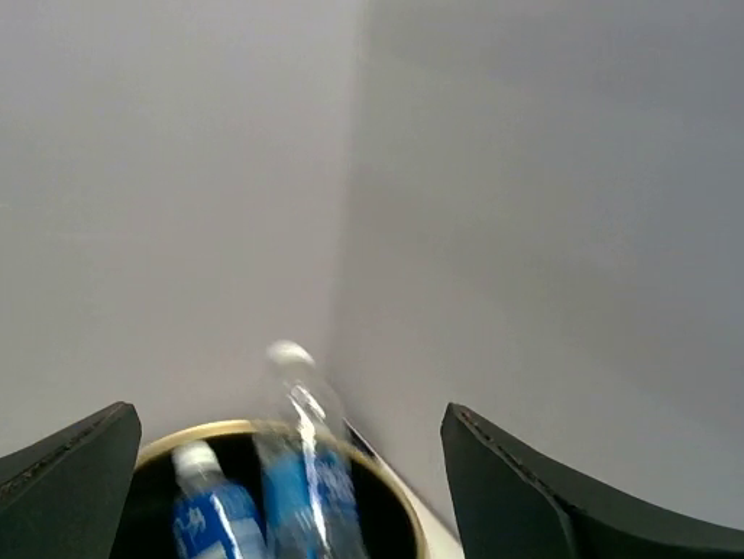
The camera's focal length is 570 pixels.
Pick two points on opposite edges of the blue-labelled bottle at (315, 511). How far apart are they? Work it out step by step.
Real span ~ 5.8 cm
Opposite edges: (266, 517), (355, 507)
Apparent span = sqrt((355 - 266)**2 + (517 - 507)**2) = 90 px
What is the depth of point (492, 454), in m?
0.111
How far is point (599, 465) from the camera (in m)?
0.505
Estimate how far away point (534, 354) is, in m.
0.538
